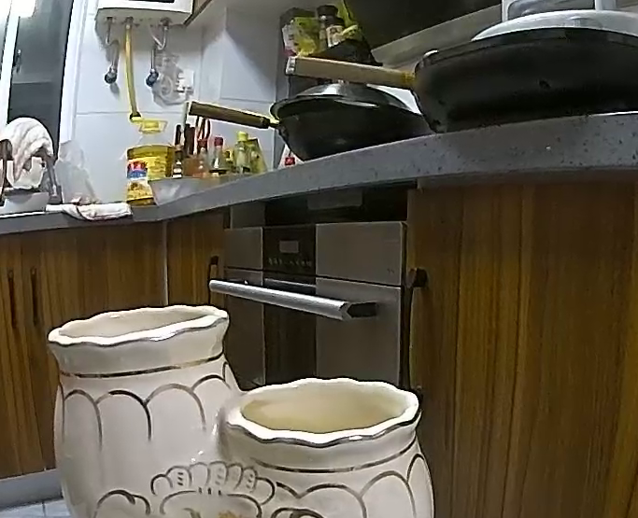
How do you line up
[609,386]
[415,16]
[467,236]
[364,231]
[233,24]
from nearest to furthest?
1. [609,386]
2. [467,236]
3. [364,231]
4. [415,16]
5. [233,24]

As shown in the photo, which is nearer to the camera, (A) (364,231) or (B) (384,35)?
(A) (364,231)

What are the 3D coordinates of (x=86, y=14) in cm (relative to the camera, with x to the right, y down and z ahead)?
(-90.4, -99.1, 196.9)

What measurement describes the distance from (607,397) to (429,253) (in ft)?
0.841

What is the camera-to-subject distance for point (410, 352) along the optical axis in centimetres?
63.7

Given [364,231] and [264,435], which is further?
[364,231]

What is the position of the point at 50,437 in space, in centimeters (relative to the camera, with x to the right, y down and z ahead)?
(-75.6, 44.5, 141.6)

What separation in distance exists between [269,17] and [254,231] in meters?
1.314

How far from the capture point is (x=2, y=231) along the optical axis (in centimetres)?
134.0

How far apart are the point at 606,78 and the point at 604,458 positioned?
0.313m

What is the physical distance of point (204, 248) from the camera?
50.06 inches

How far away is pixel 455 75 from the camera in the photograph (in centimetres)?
49.6

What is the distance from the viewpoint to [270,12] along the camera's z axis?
195.6 centimetres

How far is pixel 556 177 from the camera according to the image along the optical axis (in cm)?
45.8

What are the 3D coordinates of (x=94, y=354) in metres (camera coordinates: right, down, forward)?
(-0.088, 0.033, 0.211)

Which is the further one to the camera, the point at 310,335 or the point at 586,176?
the point at 310,335

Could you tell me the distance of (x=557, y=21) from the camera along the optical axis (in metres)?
0.441

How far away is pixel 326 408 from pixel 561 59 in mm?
340

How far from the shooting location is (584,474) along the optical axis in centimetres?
42.1

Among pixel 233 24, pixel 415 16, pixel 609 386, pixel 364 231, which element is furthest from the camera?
pixel 233 24

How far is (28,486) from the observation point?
54.39 inches

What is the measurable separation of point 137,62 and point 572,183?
1926 millimetres

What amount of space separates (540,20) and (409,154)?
0.654 ft
